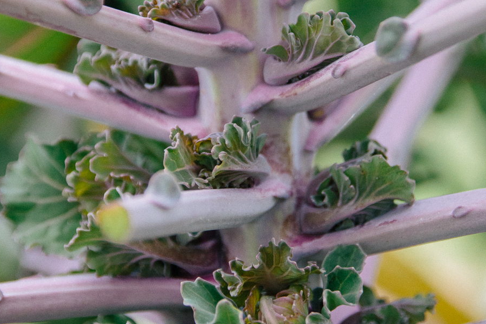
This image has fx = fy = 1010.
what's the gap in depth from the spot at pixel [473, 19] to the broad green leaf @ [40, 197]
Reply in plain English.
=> 12.4 centimeters more distance.
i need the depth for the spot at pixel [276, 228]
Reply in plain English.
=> The spot at pixel [276, 228] sits about 37.3 centimeters away.
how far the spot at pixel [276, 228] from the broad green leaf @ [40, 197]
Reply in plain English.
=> 10.3 centimeters or so.
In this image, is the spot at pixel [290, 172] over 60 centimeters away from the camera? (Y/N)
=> N
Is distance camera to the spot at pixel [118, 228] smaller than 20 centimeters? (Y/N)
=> N
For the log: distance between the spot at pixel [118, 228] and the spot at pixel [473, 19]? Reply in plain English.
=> Estimated: 11.6 centimeters.
